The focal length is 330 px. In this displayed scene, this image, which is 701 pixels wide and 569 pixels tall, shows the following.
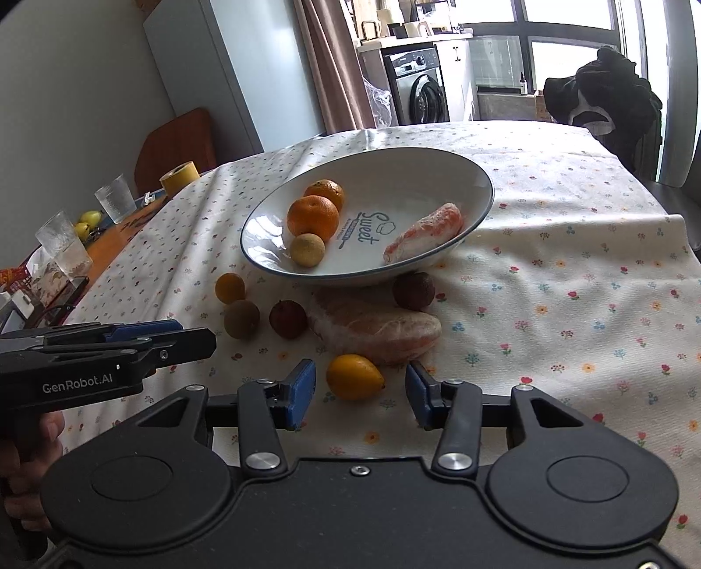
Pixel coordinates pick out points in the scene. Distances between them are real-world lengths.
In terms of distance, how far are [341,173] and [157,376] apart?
26.2cm

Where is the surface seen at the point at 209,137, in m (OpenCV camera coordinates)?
(-0.548, -0.551, 1.010)

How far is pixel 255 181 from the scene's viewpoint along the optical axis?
18.80 inches

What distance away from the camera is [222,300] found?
0.805 ft

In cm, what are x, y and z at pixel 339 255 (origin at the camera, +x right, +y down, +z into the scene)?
(-1.6, -2.6, 25.8)

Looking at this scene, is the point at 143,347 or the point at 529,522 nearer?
the point at 529,522

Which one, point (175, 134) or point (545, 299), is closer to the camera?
point (545, 299)

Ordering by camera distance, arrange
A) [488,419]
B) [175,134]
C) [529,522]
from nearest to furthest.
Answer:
[529,522]
[488,419]
[175,134]

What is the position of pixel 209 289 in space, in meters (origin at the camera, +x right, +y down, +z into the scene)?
(-0.137, 0.001, 0.277)

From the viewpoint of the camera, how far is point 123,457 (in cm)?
4.8

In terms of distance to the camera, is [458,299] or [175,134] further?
[175,134]

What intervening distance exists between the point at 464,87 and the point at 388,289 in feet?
8.449

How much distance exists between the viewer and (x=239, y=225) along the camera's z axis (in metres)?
0.361

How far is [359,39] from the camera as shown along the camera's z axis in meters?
1.335

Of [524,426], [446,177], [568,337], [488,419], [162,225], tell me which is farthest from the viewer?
[162,225]

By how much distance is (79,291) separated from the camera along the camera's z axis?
1.251 ft

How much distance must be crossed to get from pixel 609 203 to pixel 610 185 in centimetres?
4.4

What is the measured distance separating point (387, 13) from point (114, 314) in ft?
7.414

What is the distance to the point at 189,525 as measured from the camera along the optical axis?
3.6cm

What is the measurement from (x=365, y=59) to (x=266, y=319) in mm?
1627

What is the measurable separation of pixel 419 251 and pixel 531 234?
9.1 cm

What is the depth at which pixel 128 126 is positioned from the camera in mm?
1003

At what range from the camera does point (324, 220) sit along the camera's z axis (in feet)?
0.840
